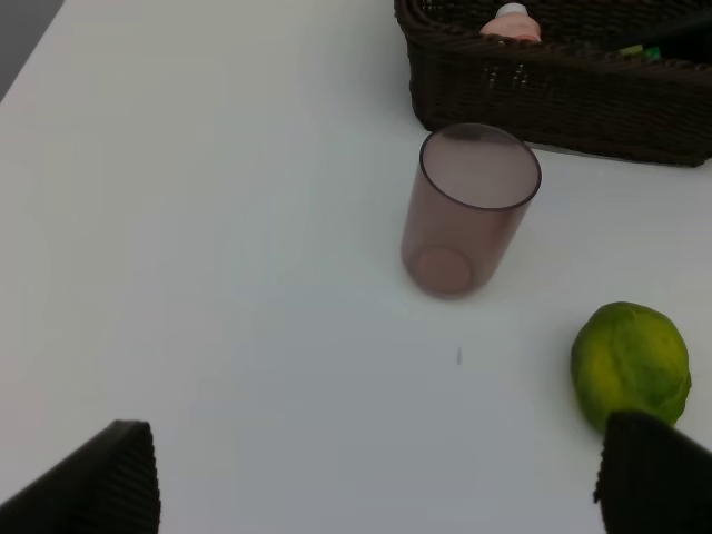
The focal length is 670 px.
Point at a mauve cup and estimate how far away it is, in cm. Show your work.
Location: (478, 178)
Opposite edges: (453, 296), (488, 126)
Apparent span = √((488 - 453)² + (296 - 126)²) = 174 px
Physical span ≈ 10.6 cm
Depth = focal length × physical span / apparent span = 670 × 10.6 / 174 = 40.8 cm
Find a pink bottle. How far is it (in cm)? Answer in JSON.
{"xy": [513, 21], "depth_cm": 53.6}
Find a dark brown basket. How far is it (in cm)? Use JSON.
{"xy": [557, 91], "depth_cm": 47.4}
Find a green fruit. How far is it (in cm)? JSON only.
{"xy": [629, 353], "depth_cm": 36.3}
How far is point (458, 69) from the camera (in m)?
0.467
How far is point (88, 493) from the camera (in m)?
0.093
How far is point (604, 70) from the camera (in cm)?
45.0
